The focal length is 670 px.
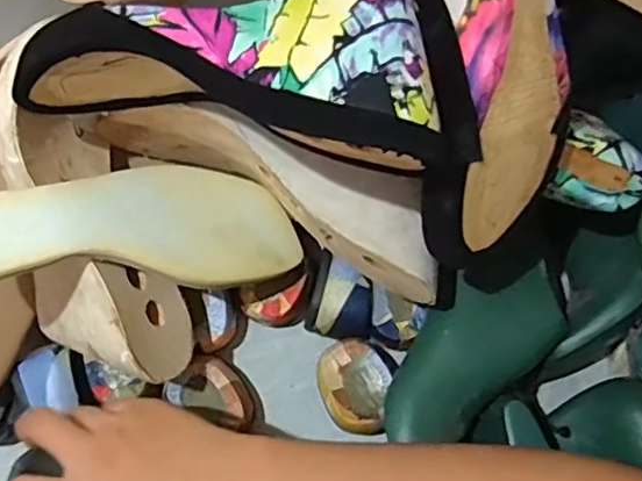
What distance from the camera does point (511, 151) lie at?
332mm

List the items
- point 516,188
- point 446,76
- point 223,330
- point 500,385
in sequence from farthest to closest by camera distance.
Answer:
point 223,330 > point 500,385 > point 516,188 > point 446,76

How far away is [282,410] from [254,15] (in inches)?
10.91

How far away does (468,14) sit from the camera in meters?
0.309

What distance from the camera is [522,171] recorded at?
0.346m

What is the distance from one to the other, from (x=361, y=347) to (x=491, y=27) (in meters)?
0.234

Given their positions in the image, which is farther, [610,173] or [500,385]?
[500,385]

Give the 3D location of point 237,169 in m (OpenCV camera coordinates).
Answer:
(-0.060, -0.051, 0.465)

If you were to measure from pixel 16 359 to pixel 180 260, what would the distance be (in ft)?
0.452

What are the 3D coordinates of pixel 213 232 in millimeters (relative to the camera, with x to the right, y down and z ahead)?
(-70, -6, 426)

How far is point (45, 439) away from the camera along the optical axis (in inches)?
14.20

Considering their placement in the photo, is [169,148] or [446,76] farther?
[169,148]

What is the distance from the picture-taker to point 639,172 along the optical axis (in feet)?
1.238

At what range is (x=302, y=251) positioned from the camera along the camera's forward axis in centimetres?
45.6

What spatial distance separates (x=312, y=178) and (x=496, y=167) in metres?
0.116

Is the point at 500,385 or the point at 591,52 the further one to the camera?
the point at 591,52

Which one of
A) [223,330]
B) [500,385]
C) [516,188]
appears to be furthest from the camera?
[223,330]

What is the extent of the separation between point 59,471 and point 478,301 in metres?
0.260

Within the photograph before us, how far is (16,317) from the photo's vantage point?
432 mm

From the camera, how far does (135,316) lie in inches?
15.44

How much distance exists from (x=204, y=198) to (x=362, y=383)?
16.0cm

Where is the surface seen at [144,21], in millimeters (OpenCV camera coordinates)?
(-89, -110, 324)

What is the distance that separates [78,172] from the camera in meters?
0.419
